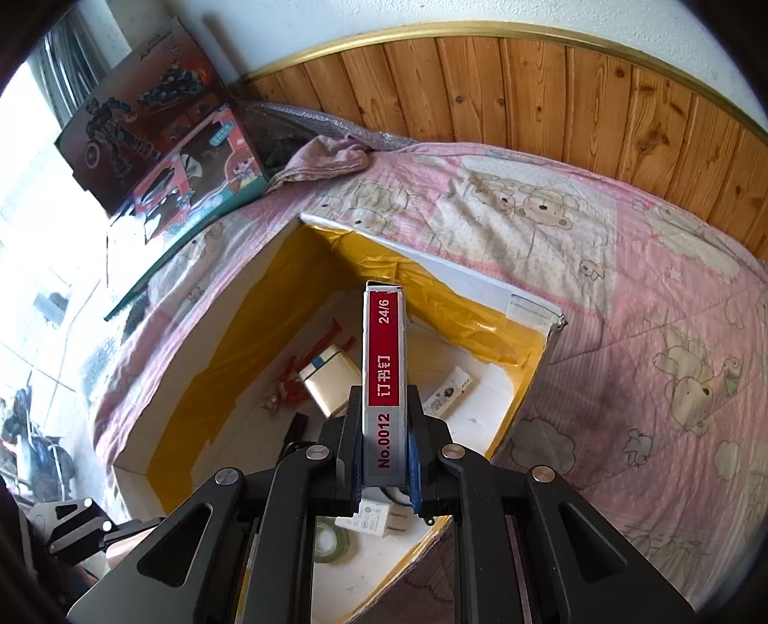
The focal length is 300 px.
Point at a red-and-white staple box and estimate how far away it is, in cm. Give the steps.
Location: (383, 336)
Endpoints: (362, 384), (407, 384)
Apparent span = 407 - 362 = 45 px
True span ≈ 1.5 cm
Depth = focal length · true span / apparent span = 300 · 1.5 / 45 = 10.0 cm
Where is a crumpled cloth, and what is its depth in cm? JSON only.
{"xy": [327, 163], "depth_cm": 45.2}
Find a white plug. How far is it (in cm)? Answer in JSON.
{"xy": [375, 521], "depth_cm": 19.3}
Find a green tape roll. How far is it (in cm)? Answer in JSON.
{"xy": [331, 540], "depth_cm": 20.6}
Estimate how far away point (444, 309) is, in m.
0.226
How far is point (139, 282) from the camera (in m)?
0.449
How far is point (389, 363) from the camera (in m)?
0.100
